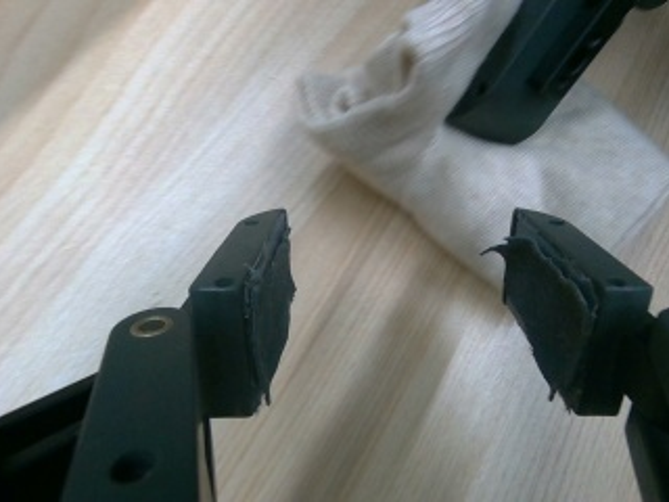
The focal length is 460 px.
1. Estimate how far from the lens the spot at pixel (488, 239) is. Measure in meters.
0.118 m
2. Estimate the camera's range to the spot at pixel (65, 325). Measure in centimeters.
12.4 cm
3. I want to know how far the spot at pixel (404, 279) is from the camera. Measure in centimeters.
13.0 cm
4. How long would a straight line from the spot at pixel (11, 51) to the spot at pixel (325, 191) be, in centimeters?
11.0 cm
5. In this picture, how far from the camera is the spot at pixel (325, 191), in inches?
5.4 in
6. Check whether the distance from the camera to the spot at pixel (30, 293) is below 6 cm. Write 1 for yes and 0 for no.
0
